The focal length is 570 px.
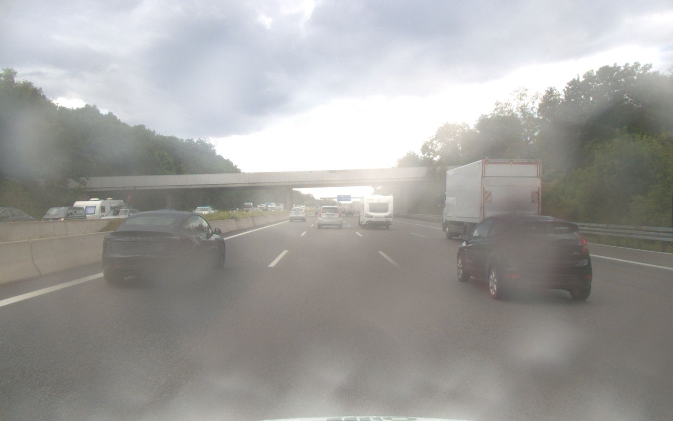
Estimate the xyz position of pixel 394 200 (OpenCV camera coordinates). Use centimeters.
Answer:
(399, -49, 4284)

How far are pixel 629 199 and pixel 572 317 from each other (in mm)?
27706

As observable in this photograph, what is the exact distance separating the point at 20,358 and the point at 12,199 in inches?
3081

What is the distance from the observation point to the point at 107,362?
5.61m

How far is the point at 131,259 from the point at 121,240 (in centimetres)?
34

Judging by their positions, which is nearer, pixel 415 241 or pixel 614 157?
pixel 415 241

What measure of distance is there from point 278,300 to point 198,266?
385 centimetres

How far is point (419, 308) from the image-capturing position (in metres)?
8.71

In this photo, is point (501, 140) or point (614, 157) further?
point (614, 157)

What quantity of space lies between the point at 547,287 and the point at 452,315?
1458mm

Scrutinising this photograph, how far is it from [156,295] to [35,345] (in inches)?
125

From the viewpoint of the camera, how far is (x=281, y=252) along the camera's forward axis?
778 inches

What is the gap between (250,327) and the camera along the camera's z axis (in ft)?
24.1

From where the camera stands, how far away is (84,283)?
9017 millimetres

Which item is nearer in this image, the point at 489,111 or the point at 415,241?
the point at 489,111

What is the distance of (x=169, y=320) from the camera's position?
300 inches

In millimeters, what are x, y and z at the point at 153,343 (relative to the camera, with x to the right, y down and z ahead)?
(-2122, 1460, 6349)

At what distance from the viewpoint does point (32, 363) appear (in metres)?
5.52

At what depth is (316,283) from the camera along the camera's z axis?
37.6 ft

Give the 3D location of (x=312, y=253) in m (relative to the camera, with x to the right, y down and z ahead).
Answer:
(-1.00, 1.50, 19.32)

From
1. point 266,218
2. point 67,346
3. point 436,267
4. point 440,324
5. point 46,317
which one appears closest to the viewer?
point 67,346

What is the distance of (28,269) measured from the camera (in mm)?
12076

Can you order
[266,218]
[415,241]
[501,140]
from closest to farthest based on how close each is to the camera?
[501,140] → [415,241] → [266,218]
